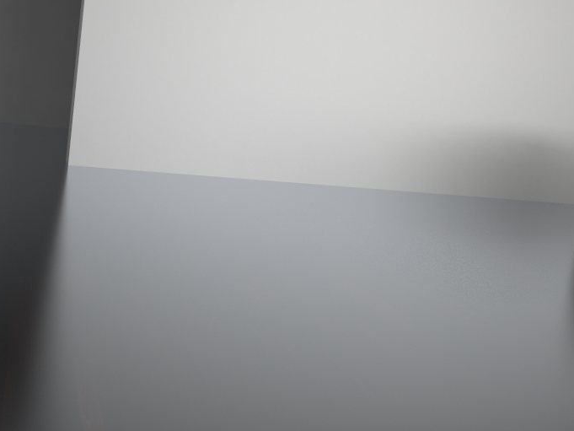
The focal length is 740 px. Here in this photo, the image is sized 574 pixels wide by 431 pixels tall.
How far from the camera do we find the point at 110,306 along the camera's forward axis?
6.20 ft

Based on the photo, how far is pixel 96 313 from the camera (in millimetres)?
1821

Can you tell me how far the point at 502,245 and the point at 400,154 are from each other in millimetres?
2110

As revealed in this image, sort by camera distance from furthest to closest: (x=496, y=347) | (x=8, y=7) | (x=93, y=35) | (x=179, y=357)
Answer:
(x=8, y=7)
(x=93, y=35)
(x=496, y=347)
(x=179, y=357)

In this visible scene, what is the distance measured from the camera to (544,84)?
19.6 feet

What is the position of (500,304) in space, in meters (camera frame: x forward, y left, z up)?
(2.44, -0.67, -0.28)

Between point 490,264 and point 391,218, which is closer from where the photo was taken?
point 490,264

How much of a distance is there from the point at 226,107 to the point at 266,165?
0.52 m

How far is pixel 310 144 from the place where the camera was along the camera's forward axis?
5.41 meters

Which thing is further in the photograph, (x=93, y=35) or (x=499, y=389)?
(x=93, y=35)

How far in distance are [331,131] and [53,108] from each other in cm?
441

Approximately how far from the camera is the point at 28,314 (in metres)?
1.75

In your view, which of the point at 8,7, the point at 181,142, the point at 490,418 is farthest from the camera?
the point at 8,7

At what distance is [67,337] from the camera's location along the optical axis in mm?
1627

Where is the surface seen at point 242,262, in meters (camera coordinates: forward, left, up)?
(2.57, 0.15, -0.16)

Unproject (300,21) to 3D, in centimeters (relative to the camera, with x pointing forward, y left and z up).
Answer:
(522, -10, 139)

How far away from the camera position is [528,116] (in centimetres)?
599

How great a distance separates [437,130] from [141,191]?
8.70 ft

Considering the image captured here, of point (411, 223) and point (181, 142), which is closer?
point (411, 223)

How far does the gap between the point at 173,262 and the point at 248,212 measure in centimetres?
129

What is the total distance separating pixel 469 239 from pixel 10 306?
2.45m

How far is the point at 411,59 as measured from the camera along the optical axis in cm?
556

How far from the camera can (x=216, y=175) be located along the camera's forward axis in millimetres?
5214
